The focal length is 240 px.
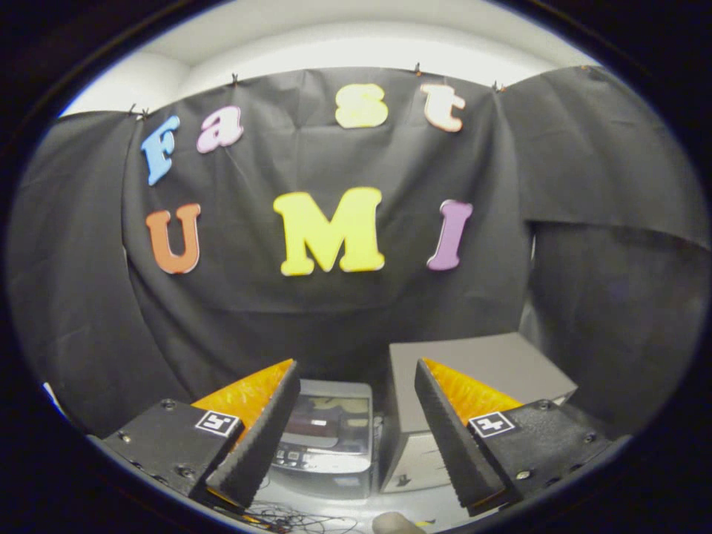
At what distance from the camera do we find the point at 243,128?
0.690 m

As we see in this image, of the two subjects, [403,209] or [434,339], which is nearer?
[403,209]

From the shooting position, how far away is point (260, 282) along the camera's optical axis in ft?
2.721

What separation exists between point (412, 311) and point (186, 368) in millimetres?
1168

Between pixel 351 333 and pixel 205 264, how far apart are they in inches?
25.84

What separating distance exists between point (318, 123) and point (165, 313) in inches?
44.35

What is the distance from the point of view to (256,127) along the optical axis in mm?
690

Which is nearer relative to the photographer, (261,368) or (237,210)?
(237,210)

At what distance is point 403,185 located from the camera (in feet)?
2.475

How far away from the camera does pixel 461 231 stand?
816 millimetres

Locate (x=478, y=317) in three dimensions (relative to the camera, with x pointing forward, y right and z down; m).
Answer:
(0.869, 0.503, 0.239)

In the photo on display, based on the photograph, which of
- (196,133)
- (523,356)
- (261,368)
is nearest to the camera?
(523,356)

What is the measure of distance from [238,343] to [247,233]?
542mm

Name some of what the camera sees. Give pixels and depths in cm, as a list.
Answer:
- grey box [475,363]: 44.2 cm
- small washing machine [330,437]: 45.2 cm

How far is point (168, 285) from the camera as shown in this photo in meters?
0.806

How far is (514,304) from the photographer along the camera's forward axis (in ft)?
2.599

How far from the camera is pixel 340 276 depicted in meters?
0.828

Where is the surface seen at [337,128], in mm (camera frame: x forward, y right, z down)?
(718, -72, -569)
